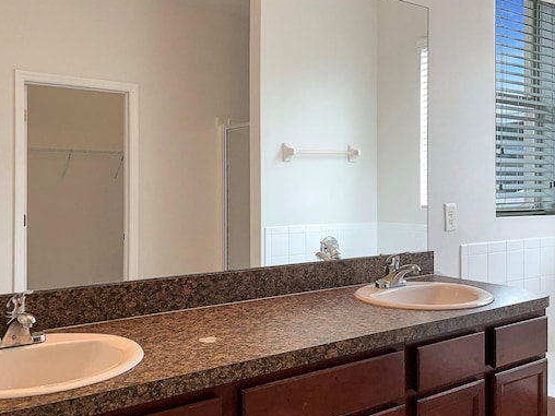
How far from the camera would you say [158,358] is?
1235 mm

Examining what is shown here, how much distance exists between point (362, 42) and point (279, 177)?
72 cm

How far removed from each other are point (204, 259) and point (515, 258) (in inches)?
73.4

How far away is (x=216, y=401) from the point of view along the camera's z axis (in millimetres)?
1199

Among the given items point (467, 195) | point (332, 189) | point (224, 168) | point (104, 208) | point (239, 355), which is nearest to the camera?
point (239, 355)

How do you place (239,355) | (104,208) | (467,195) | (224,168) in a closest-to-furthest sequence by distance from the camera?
1. (239,355)
2. (104,208)
3. (224,168)
4. (467,195)

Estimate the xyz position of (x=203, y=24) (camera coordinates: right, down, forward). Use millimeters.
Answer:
(-246, -611, 1830)

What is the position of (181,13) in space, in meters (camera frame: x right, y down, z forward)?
(-0.31, -0.63, 1.77)

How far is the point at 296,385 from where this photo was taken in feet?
4.33

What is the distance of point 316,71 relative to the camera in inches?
85.8

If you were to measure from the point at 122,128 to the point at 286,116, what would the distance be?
2.21 ft

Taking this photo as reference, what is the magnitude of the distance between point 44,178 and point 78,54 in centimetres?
37

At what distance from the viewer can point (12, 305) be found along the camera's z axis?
1.41m

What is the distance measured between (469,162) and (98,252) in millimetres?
1866

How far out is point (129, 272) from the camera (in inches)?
64.4

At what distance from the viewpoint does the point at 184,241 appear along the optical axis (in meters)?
1.77

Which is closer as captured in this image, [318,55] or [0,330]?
[0,330]

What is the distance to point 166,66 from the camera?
1.73 meters

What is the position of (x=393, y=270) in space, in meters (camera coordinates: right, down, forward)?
(0.44, 0.24, 2.16)

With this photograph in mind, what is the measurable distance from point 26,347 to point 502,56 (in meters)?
2.66

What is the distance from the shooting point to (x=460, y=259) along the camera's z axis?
8.80ft

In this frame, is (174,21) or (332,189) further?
(332,189)
